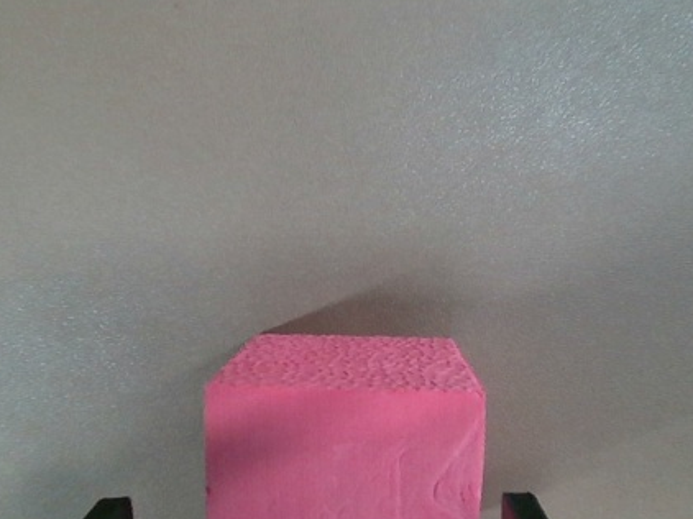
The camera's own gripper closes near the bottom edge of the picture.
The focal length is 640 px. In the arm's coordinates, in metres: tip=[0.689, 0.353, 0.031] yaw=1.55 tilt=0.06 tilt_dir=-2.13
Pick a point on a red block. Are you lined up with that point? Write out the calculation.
Red block: at (347, 439)
Where the gripper would land: (318, 508)
Error right in the picture ~ 0.010 m
Error up in the picture ~ 0.027 m
Picture right, in the arm's axes = (cos(yaw), sin(yaw)) = (cos(1.55), sin(1.55)) = (0.021, 1.000)
Picture up, in the arm's axes = (-sin(yaw), cos(yaw)) = (-1.000, 0.021)
Move = error right * picture right + error up * picture up = 0.010 * (0.021, 1.000) + 0.027 * (-1.000, 0.021) = (-0.027, 0.011) m
Goal = tip + move = (0.689, 0.353) + (-0.027, 0.011) = (0.662, 0.364) m
Length of the move = sqrt((-0.027)**2 + 0.011**2) = 0.029 m
Lined up (within 0.02 m)? 0.029 >= 0.02, so no
